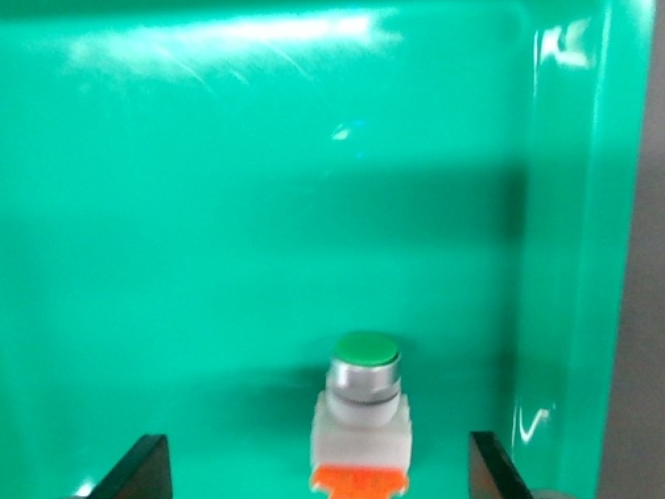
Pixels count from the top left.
<question>Is the surface at (62,279) nearer the camera than the surface at (619,144), or is it the reverse? Reply in plain English.</question>
<answer>When the surface at (62,279) and the surface at (619,144) are compared by distance to the camera, the closer is the surface at (619,144).</answer>
<question>What is the distance between the camera and the surface at (60,31)? Reply in plain English.</question>
<answer>Seen from the camera, the surface at (60,31) lies at a depth of 17.8 cm.</answer>
<question>Which of these is closer to the viewer: the surface at (275,156) or the surface at (191,453)? Reply in plain English.</question>
<answer>The nearer to the camera, of the surface at (275,156) and the surface at (191,453), is the surface at (275,156).</answer>
<question>I'd like the distance from the camera to the surface at (45,326). Reply in plain English.</question>
<answer>Relative to the camera, the surface at (45,326) sits at a depth of 20.9 cm.</answer>
<question>Depth reading at the surface at (381,412)? Reply in plain English.</question>
<answer>The image puts the surface at (381,412) at a depth of 18.2 cm.</answer>
